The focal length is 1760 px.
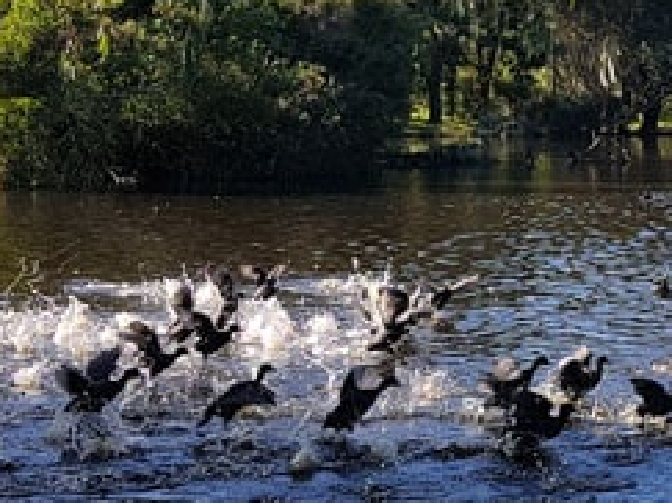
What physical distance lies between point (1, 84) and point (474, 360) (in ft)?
80.9

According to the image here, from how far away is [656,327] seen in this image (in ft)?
68.6

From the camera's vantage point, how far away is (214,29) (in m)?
42.5

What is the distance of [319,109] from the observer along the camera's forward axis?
146ft

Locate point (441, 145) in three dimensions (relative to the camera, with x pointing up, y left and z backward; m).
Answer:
(3.43, -3.38, -56.82)

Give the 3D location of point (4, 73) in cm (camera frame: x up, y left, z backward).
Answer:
(414, 771, -4048)

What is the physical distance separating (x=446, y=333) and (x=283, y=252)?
28.4ft

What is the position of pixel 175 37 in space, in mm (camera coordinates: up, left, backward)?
(5087, 3805, -41486)

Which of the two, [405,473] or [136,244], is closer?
[405,473]

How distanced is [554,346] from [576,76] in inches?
2356

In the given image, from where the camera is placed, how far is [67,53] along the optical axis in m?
9.59

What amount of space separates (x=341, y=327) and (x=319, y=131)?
24662mm

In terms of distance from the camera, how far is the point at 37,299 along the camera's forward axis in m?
22.4

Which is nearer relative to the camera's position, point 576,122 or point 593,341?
point 593,341

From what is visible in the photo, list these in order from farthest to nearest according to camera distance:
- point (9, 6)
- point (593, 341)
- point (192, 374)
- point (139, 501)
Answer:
point (9, 6), point (593, 341), point (192, 374), point (139, 501)

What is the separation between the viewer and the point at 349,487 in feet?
40.8

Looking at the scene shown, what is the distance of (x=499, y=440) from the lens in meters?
13.8

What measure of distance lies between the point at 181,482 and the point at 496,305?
36.2ft

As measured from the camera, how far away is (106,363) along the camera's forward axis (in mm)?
13321

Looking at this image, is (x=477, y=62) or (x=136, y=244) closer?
(x=136, y=244)

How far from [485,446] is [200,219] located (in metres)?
21.3

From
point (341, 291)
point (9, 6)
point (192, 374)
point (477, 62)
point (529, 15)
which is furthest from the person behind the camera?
point (477, 62)

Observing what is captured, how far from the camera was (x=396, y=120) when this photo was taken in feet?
162
